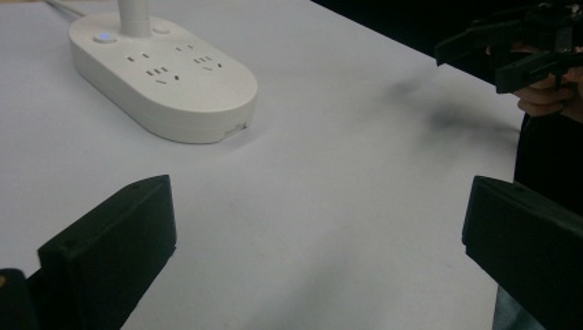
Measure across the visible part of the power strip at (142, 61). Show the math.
Physical size ≈ 17.4 cm
Opposite edges: (77, 19), (243, 128)
Size in pixels = sqrt((243 - 77)^2 + (128 - 19)^2) = 199 px
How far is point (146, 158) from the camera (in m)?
0.20
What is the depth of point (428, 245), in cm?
21.4
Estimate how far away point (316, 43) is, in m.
0.44
